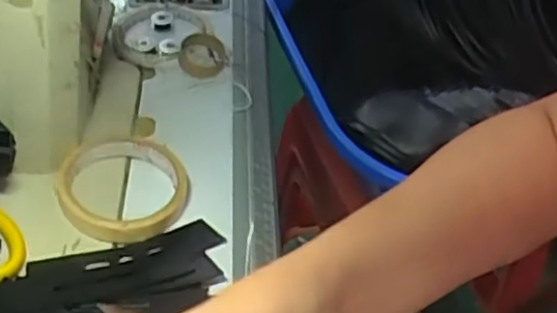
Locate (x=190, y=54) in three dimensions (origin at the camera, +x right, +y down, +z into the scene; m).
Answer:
(-0.080, -0.093, 0.626)

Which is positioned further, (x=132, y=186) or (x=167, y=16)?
(x=167, y=16)

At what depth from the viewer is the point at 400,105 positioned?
0.745m

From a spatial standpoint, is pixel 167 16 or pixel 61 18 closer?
pixel 61 18

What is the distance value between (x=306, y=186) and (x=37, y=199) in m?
0.588

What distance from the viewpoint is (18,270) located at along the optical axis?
1.442ft

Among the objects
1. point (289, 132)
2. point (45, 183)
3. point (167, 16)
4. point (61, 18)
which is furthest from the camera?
point (289, 132)

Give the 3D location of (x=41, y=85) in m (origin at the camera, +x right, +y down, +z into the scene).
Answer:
(-0.157, -0.047, 0.455)

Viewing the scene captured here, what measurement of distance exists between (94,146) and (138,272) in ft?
0.367

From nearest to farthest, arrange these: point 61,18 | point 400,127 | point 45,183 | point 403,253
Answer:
point 403,253 < point 61,18 < point 45,183 < point 400,127

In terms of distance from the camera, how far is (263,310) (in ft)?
0.943

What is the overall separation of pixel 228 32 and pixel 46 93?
0.243 m

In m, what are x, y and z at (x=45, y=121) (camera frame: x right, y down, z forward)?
(-0.163, -0.025, 0.482)

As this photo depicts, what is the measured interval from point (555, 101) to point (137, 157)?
1.000 ft

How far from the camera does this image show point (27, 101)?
1.522 feet

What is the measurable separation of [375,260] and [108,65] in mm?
374

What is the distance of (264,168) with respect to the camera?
55.6cm

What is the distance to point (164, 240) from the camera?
487mm

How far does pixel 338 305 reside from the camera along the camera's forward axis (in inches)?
12.08

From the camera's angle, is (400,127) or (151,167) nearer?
(151,167)

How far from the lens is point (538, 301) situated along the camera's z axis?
528mm

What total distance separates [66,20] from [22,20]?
0.027m

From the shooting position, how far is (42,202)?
49.6 centimetres
